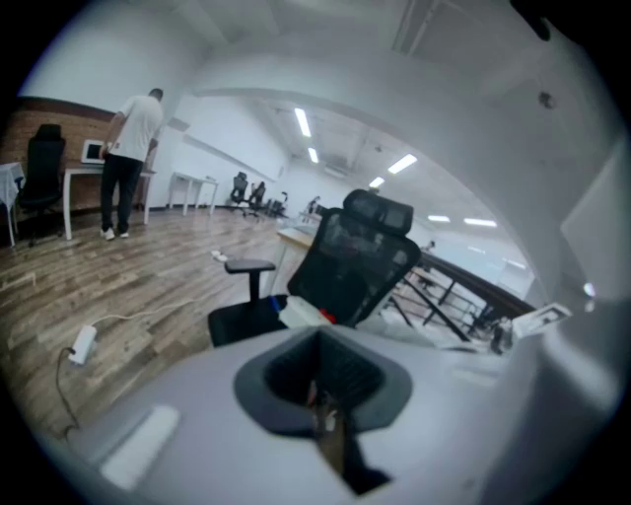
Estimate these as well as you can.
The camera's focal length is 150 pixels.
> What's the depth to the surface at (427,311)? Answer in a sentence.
From the lens, the surface at (427,311) is about 2.00 metres away.
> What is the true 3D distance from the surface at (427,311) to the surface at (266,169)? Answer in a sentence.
The actual distance between the surface at (427,311) and the surface at (266,169) is close to 6.14 metres.
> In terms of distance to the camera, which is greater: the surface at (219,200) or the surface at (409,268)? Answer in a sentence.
When the surface at (219,200) and the surface at (409,268) are compared by camera distance, the farther is the surface at (219,200).
